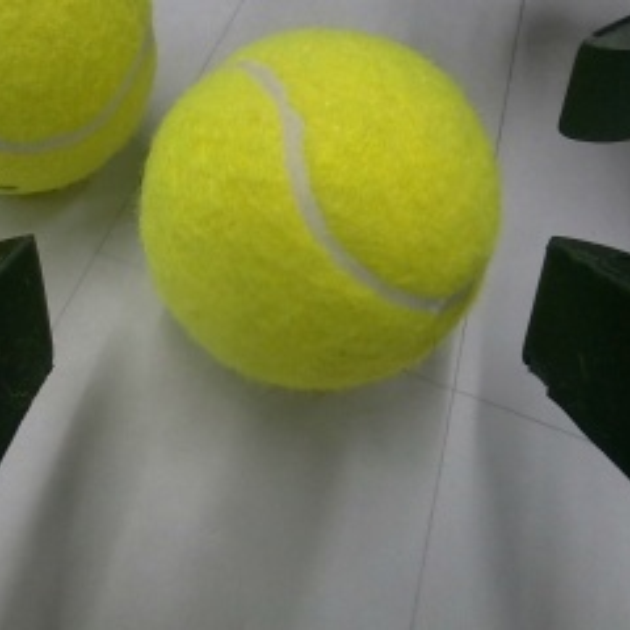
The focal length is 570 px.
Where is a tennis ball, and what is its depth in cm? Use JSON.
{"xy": [318, 198], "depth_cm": 8.2}
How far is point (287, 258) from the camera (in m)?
0.08
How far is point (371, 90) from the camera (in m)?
0.09
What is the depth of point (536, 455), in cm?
13.4
